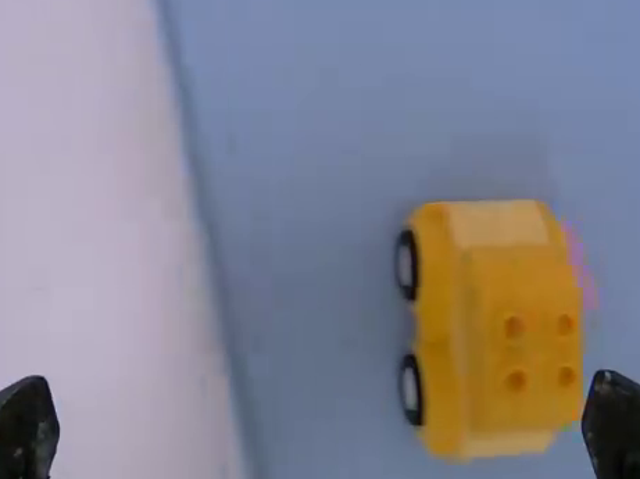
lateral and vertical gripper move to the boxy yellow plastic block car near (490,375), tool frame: 5 centimetres right, 5 centimetres down.
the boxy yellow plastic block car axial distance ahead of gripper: 6 centimetres.
